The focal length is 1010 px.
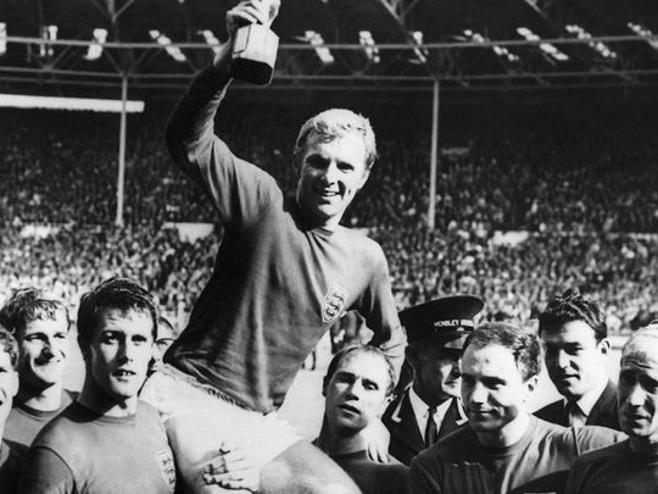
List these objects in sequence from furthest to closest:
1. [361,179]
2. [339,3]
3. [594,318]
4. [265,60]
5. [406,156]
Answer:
[406,156] > [339,3] > [594,318] > [361,179] > [265,60]

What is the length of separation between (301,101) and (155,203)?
497 cm

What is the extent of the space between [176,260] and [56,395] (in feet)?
64.9

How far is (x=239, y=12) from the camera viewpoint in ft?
10.8

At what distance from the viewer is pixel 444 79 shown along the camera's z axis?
1015 inches

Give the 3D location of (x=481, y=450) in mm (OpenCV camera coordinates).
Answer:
(598, 797, 3989)

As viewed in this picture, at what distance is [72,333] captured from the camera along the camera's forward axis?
18.2 meters

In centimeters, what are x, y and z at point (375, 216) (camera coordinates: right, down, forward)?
(123, -80, 2664)

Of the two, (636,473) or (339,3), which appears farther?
(339,3)

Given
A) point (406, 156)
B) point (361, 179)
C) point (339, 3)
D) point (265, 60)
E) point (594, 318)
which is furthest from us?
point (406, 156)

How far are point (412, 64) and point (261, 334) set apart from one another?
24.7 meters

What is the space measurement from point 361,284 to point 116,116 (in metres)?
26.7

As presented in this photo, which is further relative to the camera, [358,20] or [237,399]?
[358,20]

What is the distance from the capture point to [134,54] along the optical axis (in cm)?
2818

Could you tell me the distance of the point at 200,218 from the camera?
2660 centimetres

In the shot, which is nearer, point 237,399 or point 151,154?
point 237,399

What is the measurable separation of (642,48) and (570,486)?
23.5 meters

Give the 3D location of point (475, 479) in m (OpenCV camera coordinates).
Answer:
(0.56, 0.90, 3.92)

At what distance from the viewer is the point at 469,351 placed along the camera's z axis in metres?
3.99

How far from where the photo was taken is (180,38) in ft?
88.9

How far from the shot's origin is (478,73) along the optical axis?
2819 centimetres

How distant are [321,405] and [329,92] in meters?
18.7

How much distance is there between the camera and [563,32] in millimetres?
24280
